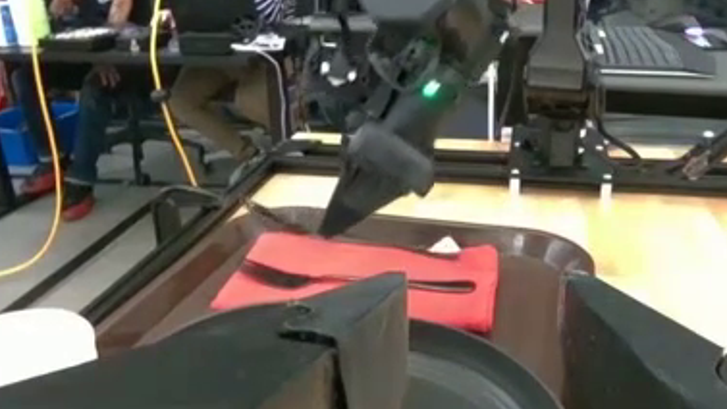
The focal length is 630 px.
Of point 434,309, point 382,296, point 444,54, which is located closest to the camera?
point 382,296

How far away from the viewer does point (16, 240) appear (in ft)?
7.973

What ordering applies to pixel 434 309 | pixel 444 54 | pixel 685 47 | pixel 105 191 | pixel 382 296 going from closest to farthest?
pixel 382 296 < pixel 444 54 < pixel 434 309 < pixel 685 47 < pixel 105 191

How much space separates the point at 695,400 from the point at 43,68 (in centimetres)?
256.0

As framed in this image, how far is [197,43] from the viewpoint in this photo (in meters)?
1.928

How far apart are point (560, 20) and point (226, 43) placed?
1.456 metres

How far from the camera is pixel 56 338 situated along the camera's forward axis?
0.343m

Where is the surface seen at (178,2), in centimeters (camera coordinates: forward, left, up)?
(201.3, 58.3, 64.0)

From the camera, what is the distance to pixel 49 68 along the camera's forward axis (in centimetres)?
239.6

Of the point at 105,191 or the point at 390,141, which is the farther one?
the point at 105,191

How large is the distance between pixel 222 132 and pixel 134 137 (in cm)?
55.1

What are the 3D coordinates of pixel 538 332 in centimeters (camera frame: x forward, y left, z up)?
(46.9, -13.4, -9.8)

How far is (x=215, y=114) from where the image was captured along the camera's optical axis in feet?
8.096

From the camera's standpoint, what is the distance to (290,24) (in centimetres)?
206.1

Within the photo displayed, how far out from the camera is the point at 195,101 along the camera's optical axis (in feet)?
7.878

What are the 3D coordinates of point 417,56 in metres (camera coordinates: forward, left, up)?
(0.396, -0.035, 0.094)

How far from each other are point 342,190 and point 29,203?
268.5cm

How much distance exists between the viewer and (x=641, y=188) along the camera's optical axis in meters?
0.695

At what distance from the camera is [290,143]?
33.67 inches

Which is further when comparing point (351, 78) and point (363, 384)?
point (351, 78)

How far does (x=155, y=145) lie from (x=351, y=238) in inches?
108.51

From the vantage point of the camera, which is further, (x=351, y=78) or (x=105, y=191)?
(x=105, y=191)

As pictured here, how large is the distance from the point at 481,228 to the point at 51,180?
2.686 m
